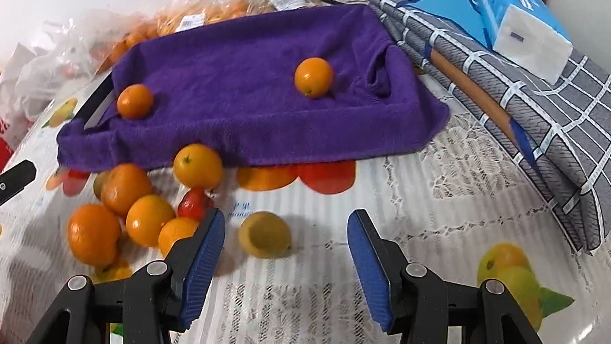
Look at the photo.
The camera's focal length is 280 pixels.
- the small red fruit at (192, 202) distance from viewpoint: 162 millimeters
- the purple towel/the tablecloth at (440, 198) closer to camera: the tablecloth
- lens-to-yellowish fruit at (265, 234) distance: 141 millimeters
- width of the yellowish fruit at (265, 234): 29 millimeters
